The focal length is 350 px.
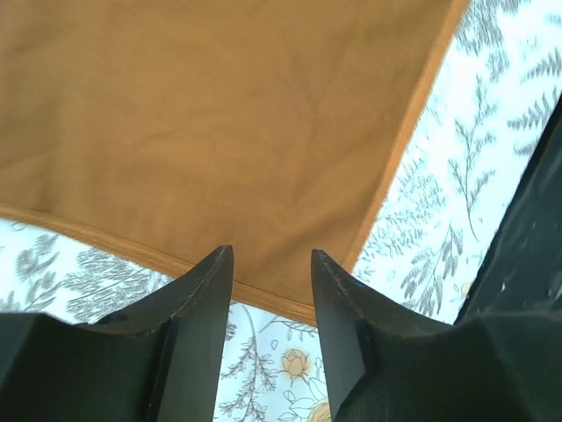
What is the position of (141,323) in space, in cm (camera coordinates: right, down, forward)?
(-2.7, 2.2, 6.9)

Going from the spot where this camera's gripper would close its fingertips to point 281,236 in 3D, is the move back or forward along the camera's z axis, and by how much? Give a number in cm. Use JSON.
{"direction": "forward", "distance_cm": 6.9}

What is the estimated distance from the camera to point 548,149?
0.793ft

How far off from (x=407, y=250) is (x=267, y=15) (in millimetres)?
174

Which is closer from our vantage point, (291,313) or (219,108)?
(219,108)

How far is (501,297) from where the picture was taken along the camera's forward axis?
256mm

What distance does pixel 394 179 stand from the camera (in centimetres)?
22.6

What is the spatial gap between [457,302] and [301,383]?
0.411 feet

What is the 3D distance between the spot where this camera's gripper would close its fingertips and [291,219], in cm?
7.2

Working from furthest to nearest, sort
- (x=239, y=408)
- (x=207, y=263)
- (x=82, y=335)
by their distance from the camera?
(x=239, y=408) > (x=207, y=263) > (x=82, y=335)

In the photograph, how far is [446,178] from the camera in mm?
232

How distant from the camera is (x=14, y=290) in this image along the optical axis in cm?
20.0

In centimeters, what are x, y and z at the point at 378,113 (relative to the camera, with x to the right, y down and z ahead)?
(6.6, -6.4, 21.8)

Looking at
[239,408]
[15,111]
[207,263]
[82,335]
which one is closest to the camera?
[82,335]

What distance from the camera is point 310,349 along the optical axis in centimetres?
23.4

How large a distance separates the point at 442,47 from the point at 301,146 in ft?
0.366

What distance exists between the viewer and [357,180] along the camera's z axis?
0.222 metres

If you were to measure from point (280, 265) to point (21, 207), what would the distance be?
155 millimetres

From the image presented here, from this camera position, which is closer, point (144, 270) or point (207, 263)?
point (207, 263)

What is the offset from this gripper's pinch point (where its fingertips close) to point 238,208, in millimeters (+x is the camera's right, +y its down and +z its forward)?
(-21, -21, 63)

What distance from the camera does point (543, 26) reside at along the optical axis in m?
0.229

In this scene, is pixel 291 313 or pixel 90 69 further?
pixel 291 313

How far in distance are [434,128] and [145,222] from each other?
0.194 meters

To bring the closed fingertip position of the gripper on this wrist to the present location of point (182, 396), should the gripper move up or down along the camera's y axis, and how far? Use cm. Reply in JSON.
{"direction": "down", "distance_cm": 1.9}

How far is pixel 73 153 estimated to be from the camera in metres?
0.195

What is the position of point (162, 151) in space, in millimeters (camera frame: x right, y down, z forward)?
(-65, -37, 202)

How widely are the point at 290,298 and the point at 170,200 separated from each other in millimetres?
98
